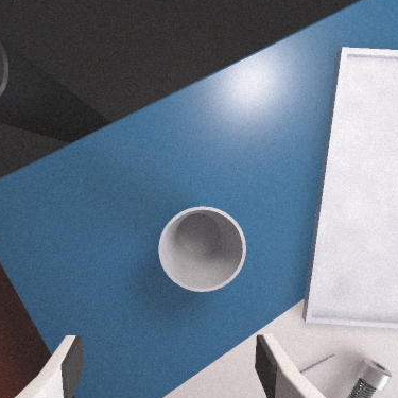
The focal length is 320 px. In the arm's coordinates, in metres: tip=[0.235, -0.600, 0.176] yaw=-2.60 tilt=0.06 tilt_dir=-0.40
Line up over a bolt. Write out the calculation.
Bolt: at (365, 387)
Where the gripper would land: (176, 240)
Gap right in the picture ~ 0.216 m
Gap up in the picture ~ -0.169 m
Picture right, in the arm's axes = (cos(yaw), sin(yaw)) = (cos(-2.60), sin(-2.60)) = (-0.857, -0.516)
Picture up, in the arm's axes = (-sin(yaw), cos(yaw)) = (0.516, -0.857)
Move = gap right * picture right + gap up * picture up = 0.216 * (-0.857, -0.516) + (-0.169) * (0.516, -0.857) = (-0.272, 0.033) m
New position = tip + move = (0.235, -0.600) + (-0.272, 0.033) = (-0.037, -0.567) m
Distance to move = sqrt((-0.272)**2 + 0.033**2) = 0.274 m
Lined up before the move (within 0.02 m)? 0.274 >= 0.02, so no
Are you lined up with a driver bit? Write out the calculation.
Driver bit: at (318, 364)
Where the gripper would land: (176, 240)
Gap right in the picture ~ 0.168 m
Gap up in the picture ~ -0.153 m
Picture right, in the arm's axes = (cos(yaw), sin(yaw)) = (cos(-2.60), sin(-2.60)) = (-0.857, -0.516)
Picture up, in the arm's axes = (-sin(yaw), cos(yaw)) = (0.516, -0.857)
Move = gap right * picture right + gap up * picture up = 0.168 * (-0.857, -0.516) + (-0.153) * (0.516, -0.857) = (-0.223, 0.044) m
New position = tip + move = (0.235, -0.600) + (-0.223, 0.044) = (0.012, -0.556) m
Distance to move = sqrt((-0.223)**2 + 0.044**2) = 0.227 m
Lined up (within 0.02 m)? 0.227 >= 0.02, so no
